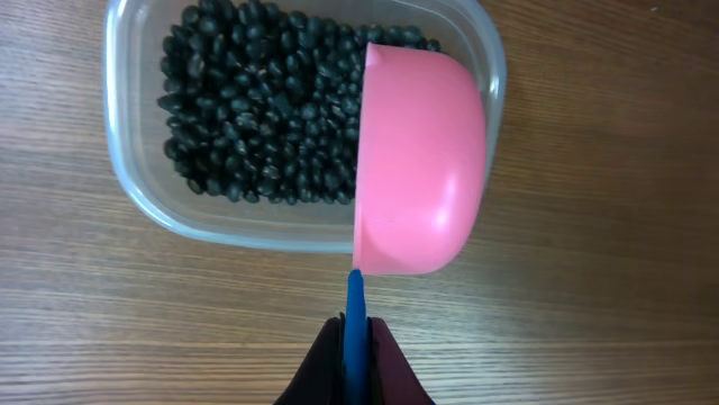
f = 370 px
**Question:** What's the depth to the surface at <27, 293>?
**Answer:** 214 millimeters

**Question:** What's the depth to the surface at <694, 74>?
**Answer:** 263 millimeters

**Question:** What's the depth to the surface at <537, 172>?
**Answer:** 259 millimeters

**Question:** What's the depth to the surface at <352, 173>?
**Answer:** 199 millimeters

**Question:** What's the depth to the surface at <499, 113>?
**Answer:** 163 millimeters

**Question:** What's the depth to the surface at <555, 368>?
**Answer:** 309 millimeters

